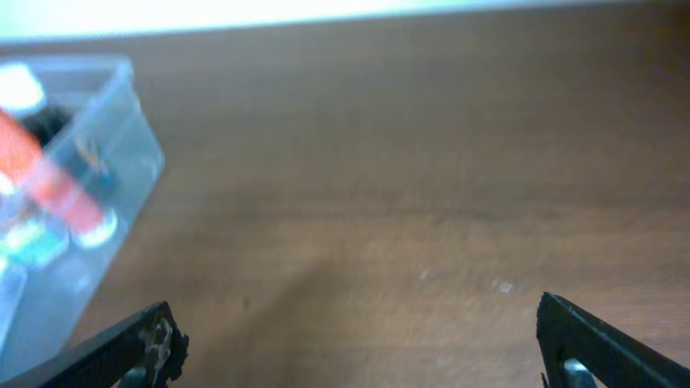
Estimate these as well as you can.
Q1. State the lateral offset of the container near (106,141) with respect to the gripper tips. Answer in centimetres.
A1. left 18.0

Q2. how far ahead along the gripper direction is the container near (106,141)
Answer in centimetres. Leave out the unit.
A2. 18.2

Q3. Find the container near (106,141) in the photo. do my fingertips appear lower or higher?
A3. lower

